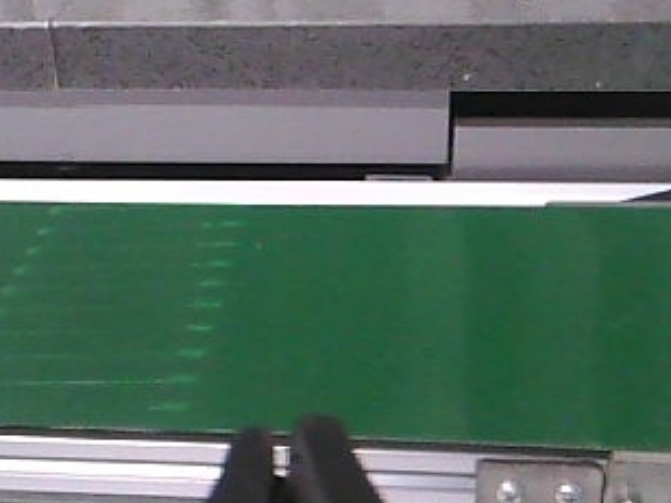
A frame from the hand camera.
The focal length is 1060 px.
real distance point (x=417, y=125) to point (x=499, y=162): 5.2 cm
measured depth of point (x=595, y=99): 58.6 cm
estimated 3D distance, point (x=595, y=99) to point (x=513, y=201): 7.2 cm
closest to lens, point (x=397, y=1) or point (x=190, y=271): point (x=190, y=271)
